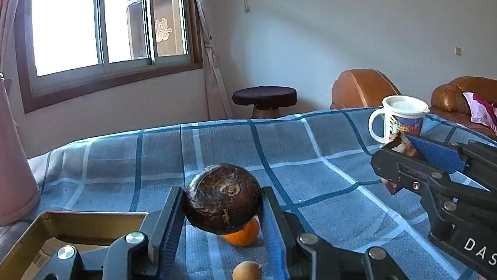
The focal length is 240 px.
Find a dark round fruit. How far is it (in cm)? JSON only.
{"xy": [224, 197], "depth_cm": 10.7}
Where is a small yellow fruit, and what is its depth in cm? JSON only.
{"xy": [247, 274], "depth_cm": 16.4}
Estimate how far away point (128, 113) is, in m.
1.508
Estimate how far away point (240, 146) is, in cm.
40.6
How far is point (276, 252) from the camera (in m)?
0.077
